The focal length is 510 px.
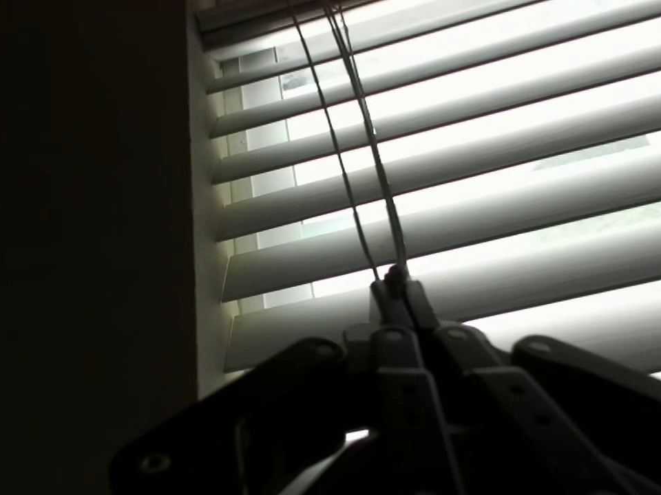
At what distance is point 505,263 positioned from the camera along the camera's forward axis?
0.294m

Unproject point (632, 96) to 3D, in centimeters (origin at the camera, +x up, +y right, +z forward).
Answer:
(9.5, 19.0, 32.8)

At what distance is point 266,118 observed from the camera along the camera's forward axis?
0.368 m

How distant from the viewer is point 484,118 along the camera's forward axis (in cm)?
33.5

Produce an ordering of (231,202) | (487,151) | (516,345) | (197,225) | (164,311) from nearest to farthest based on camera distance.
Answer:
1. (516,345)
2. (164,311)
3. (197,225)
4. (487,151)
5. (231,202)

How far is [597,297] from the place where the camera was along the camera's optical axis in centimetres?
28.7

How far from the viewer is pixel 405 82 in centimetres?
35.6

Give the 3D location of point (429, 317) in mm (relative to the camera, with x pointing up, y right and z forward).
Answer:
(-19, 27, 138)

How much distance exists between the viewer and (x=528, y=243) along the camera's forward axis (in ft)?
0.985

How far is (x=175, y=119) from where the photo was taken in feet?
1.052

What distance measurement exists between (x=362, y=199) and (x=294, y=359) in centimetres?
21.3

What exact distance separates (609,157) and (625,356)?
0.125 meters

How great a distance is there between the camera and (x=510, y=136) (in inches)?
12.78

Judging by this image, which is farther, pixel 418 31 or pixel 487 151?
pixel 418 31

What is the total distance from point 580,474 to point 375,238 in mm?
235

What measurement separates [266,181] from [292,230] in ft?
0.147

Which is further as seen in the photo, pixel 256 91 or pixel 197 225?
pixel 256 91

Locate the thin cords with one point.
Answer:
[373,141]
